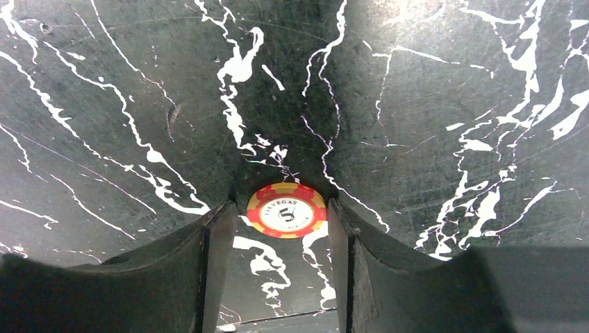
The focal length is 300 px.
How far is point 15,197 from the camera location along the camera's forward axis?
0.476 feet

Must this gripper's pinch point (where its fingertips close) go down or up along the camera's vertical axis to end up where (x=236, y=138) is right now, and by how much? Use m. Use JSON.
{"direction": "up", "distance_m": 0.030}

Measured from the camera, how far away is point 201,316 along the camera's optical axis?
97mm

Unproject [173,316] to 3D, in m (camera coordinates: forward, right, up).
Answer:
(0.075, -0.031, -0.037)

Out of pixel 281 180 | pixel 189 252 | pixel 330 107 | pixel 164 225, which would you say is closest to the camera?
pixel 189 252

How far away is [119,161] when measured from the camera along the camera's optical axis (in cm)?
13.0

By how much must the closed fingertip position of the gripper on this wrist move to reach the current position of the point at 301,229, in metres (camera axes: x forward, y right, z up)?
(0.007, 0.011, -0.014)

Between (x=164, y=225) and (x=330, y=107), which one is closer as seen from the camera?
(x=330, y=107)

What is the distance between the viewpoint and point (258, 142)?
0.407ft

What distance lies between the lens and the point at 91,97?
0.359ft

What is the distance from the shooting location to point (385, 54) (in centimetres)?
10.0

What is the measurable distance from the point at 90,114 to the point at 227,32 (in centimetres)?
6.4

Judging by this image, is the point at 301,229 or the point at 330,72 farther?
the point at 301,229

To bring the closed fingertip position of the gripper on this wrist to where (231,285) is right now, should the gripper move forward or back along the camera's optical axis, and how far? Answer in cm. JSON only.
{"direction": "forward", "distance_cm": 5.8}

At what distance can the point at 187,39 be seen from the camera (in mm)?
96

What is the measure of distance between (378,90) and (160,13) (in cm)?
7.6

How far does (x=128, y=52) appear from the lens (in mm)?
98

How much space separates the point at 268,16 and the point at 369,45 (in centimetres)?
3.4

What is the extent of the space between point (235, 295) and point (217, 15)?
18.9cm

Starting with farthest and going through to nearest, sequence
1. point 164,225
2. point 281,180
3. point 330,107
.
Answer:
point 164,225 > point 281,180 > point 330,107

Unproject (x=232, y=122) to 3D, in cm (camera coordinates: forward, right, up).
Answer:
(11.7, -2.4, 1.8)

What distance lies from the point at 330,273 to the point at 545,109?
14.4 centimetres

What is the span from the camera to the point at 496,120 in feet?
0.387

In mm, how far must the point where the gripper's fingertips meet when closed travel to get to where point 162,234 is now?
71

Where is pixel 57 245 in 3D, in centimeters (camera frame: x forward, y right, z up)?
(17.3, -13.8, -4.4)

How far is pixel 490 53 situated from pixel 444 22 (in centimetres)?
2.1

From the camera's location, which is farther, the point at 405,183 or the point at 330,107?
the point at 405,183
